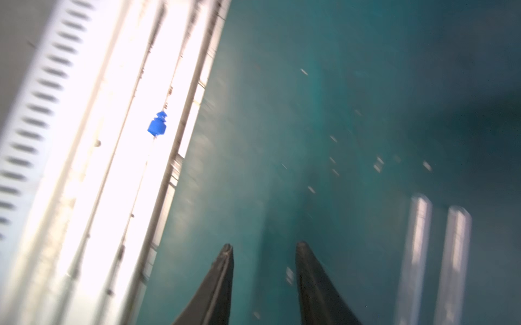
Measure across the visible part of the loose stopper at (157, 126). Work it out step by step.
Real size ≈ 2.3 cm
Endpoints: (153, 135), (165, 112)
Size in pixels = √((165 − 153)² + (135 − 112)²) = 26 px
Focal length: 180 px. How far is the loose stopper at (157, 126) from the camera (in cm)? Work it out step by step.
Distance = focal length × real size ÷ size in pixels = 180 × 2.3 ÷ 26 = 15.9 cm
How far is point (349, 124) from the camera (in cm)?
20.1
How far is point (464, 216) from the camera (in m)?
0.21
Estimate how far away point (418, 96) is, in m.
0.22
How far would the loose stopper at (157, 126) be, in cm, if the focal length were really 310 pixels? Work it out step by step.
Distance = focal length × real size ÷ size in pixels = 310 × 2.3 ÷ 26 = 27.4 cm
